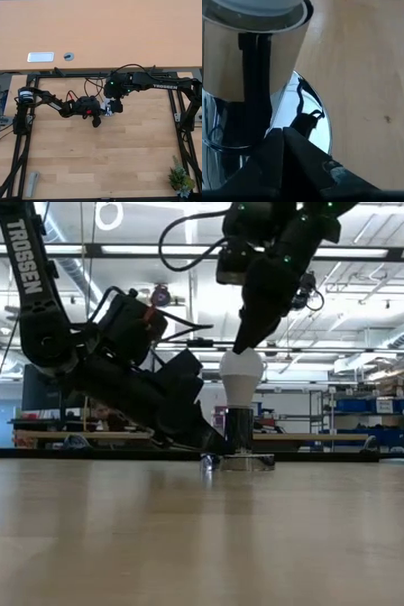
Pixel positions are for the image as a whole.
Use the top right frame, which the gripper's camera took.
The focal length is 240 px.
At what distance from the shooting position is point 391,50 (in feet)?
0.80

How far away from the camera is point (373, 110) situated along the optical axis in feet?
0.63

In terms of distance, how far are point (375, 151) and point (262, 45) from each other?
124 mm

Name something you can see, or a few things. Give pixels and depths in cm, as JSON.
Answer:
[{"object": "chrome socket", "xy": [242, 57], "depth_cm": 7.1}]

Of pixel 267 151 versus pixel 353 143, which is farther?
pixel 353 143

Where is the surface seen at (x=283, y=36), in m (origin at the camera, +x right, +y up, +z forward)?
(-0.006, 0.019, 0.072)

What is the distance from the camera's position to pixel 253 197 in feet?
0.11

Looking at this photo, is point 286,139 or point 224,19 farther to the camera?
point 286,139

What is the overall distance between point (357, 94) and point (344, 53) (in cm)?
4.8

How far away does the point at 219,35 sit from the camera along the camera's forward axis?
0.07 meters

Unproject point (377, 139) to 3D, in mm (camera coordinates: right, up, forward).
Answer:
(49, -26, 175)

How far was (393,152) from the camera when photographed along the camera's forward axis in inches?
6.77

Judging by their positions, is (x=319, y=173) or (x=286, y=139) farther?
(x=286, y=139)

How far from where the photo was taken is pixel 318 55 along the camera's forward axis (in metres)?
0.21

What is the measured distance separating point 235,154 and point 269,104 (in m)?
0.03

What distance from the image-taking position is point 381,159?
16.7 centimetres

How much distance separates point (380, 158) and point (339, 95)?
0.172ft

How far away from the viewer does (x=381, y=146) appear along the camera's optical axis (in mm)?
173
